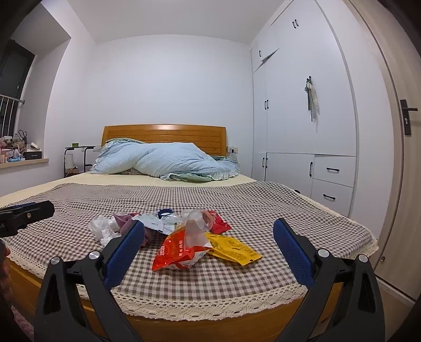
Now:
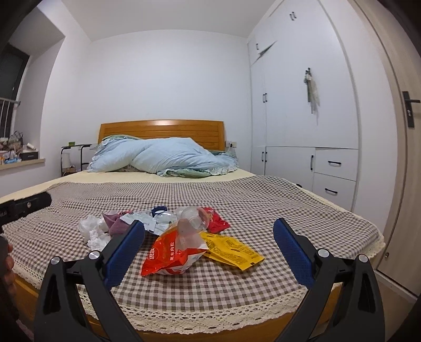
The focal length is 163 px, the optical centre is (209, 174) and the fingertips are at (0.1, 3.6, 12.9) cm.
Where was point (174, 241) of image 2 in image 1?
[182, 239]
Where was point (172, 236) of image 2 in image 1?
[180, 235]
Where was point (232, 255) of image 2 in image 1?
[233, 253]
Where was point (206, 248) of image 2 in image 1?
[210, 246]
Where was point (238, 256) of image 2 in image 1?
[239, 254]
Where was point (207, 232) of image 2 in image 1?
[210, 233]
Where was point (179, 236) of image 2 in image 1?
[186, 235]
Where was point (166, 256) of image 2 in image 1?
[175, 252]
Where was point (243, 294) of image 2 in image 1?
[243, 286]
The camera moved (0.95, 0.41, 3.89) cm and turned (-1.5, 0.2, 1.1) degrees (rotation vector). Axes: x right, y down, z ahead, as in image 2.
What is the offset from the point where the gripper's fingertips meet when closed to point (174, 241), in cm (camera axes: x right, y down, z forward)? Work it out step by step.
Same point in image 1: (182, 239)
Lens distortion: small
With the camera's turn undone = (182, 239) rotated by (1.5, -0.2, -1.1) degrees = (183, 235)
Disparity in x = 183 - 174 = 9 px, too small to triangulate
Estimated depth ~ 24.5 cm
Right of the camera ~ -5.7 cm
Down from the camera ~ 11.0 cm
Offset = (right, down, depth) - fingertips = (-5.7, 11.0, 24.5) - (0.1, 3.6, 12.9) = (-5.8, 7.4, 11.6) cm
If I closed now, would that point be between the fingertips? no
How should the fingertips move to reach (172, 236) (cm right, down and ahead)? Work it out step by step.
Same point in image 1: (180, 235)
Lens distortion: small
With the camera's turn undone = (180, 235) rotated by (1.5, -0.2, -1.1) degrees = (181, 231)
Disparity in x = 181 - 172 = 9 px, too small to triangulate
Estimated depth ~ 25.1 cm
Right of the camera ~ -6.1 cm
Down from the camera ~ 10.4 cm
Offset = (right, down, depth) - fingertips = (-6.1, 10.4, 25.1) - (0.1, 3.6, 12.9) = (-6.2, 6.8, 12.2) cm
If I closed now, would that point be between the fingertips? no
